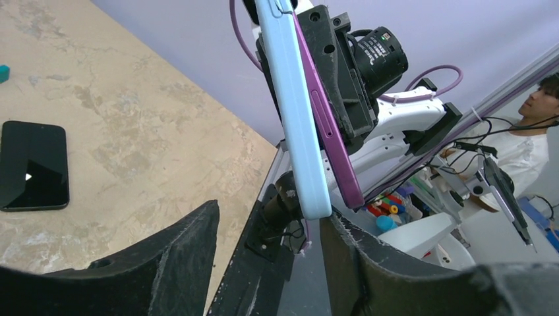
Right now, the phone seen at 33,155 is 428 mm from the gripper tips.
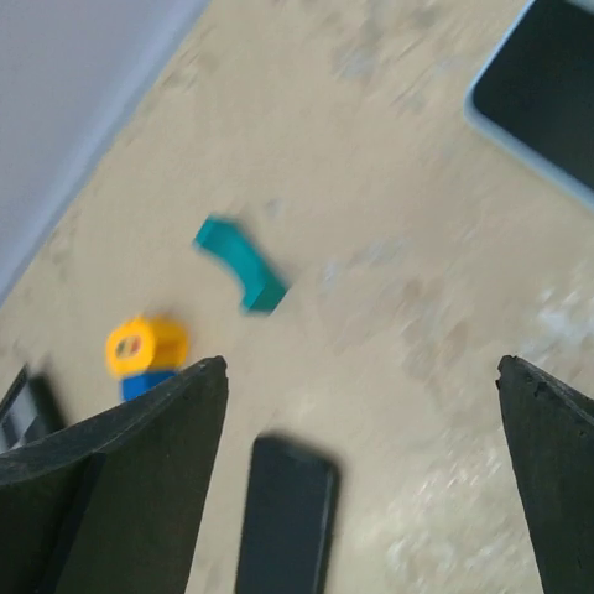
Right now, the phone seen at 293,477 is 220 mm from the gripper tips.
